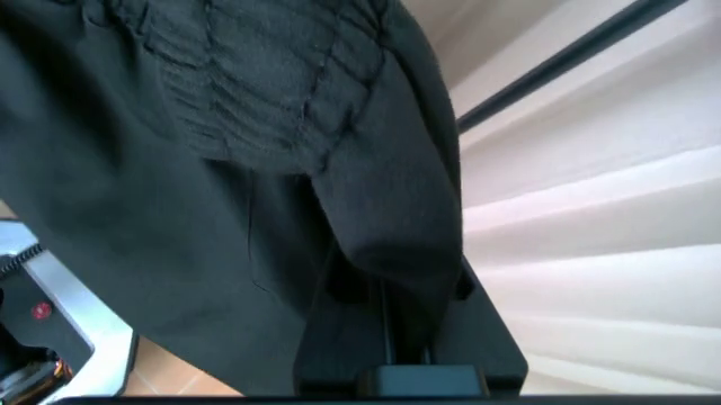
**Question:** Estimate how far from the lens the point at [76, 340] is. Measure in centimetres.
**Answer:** 70.3 cm

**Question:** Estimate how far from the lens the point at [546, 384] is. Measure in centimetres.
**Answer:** 122.5 cm

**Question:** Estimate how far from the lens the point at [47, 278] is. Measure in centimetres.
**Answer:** 71.2 cm

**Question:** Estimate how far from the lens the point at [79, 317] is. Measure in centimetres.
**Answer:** 71.4 cm

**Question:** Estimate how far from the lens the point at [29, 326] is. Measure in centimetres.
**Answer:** 68.1 cm

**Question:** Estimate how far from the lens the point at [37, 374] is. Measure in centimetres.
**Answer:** 71.6 cm

